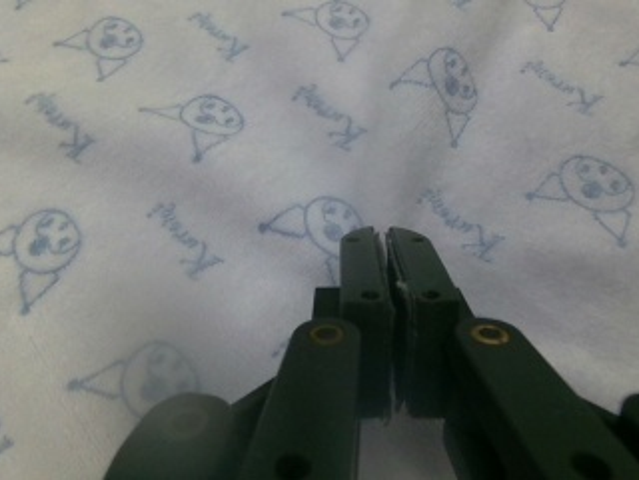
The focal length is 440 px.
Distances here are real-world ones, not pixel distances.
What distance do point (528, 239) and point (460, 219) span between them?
0.057 feet

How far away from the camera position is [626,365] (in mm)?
92

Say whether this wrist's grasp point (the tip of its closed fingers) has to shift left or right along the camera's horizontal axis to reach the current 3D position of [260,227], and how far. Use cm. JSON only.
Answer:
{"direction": "left", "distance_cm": 3.0}

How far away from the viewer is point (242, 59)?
15.1 cm

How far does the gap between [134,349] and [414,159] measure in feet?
0.282

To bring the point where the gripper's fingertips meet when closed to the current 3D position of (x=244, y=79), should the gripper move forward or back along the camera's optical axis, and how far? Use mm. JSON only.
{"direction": "forward", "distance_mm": 34}

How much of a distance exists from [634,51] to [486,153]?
7.4 centimetres

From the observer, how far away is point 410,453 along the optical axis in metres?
0.088

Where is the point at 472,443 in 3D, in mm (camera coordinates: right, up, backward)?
(24, -32, -67)

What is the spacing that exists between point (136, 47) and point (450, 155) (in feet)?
0.389

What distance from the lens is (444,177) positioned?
119 millimetres

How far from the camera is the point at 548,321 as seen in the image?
0.099 m

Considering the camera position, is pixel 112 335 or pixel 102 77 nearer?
pixel 112 335

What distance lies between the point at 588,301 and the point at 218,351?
0.087m

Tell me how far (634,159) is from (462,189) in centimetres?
5.3

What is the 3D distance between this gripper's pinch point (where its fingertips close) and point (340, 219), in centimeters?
1.5

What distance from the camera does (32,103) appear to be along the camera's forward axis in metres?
0.143

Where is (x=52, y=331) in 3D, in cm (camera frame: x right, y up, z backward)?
(-6.0, -2.0, -10.0)

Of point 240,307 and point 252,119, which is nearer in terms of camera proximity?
point 240,307

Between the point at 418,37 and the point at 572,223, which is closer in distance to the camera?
the point at 572,223

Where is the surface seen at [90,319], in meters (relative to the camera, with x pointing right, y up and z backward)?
(-0.052, -0.018, -0.101)

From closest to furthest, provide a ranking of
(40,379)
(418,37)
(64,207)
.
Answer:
(40,379) → (64,207) → (418,37)

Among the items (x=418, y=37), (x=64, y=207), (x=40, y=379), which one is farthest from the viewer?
(x=418, y=37)

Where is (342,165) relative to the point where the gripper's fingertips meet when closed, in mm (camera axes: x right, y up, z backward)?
(-8, 28, -13)

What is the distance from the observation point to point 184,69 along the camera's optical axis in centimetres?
15.1

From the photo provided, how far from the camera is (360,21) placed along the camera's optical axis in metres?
0.163

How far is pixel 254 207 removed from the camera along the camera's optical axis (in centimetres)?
11.7
